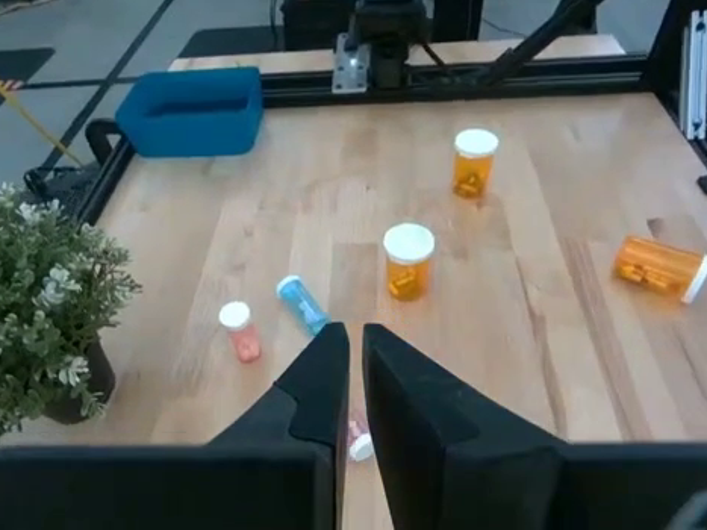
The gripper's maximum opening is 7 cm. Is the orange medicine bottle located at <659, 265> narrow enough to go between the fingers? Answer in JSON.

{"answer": true}

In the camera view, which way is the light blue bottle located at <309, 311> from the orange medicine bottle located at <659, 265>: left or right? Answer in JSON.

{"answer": "left"}

